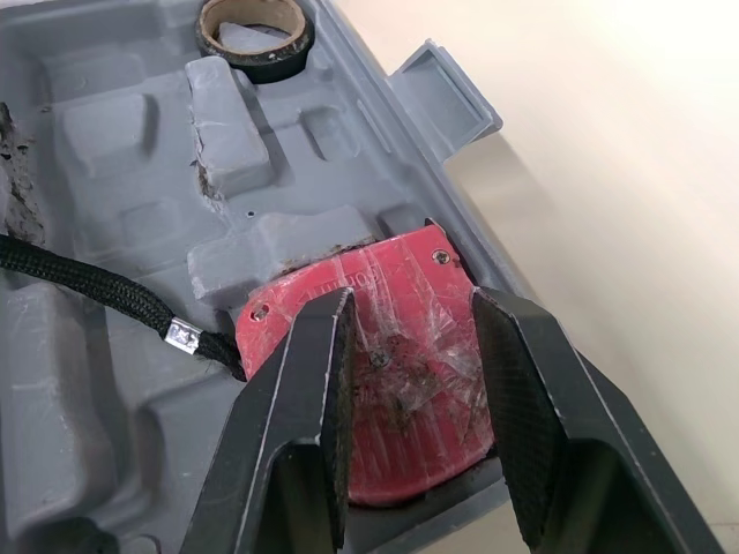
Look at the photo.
closer one (the red tape measure located at (400, 346), the surface at (72, 255)): red tape measure located at (400, 346)
farther of the tape roll located at (266, 52) and the surface at (198, 203): tape roll located at (266, 52)
camera depth of the surface at (341, 81) (inches): 6.0
the surface at (440, 57) observed depth (inches): 5.2
real distance the tape roll located at (266, 52) to the red tape measure located at (400, 346) (inches): 4.6
estimated 3D distance, the surface at (72, 255) to the surface at (341, 81) (inches): 3.9
